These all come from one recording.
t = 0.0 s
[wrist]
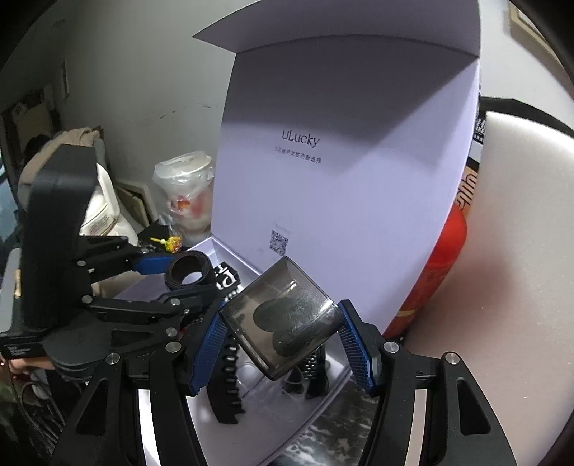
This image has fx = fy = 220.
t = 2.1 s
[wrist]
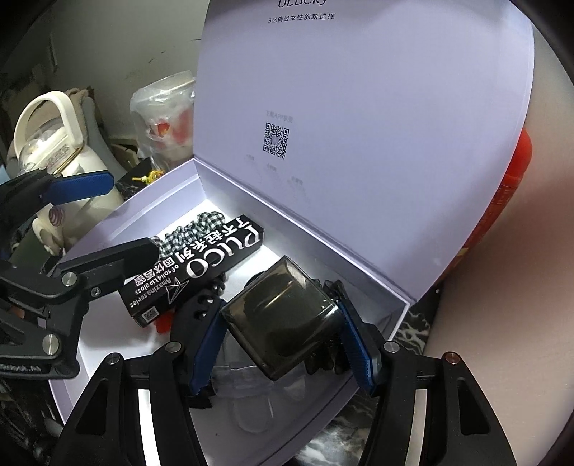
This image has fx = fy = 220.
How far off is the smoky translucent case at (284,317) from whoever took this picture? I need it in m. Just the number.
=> 0.094
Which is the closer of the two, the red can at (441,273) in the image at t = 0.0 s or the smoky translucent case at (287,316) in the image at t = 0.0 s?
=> smoky translucent case
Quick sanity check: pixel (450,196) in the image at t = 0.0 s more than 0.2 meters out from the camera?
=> No.
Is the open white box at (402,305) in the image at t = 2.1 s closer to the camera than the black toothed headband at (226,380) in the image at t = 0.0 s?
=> Yes.
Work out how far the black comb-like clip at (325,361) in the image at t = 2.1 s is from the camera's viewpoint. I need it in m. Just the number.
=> 0.119
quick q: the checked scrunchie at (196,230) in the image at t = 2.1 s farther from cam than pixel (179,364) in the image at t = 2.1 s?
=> Yes.
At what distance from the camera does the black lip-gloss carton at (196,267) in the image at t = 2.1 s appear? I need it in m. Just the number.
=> 0.140
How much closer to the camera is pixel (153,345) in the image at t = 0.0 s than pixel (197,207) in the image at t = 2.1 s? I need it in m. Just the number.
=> 0.135
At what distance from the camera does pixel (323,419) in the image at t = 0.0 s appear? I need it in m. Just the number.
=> 0.158
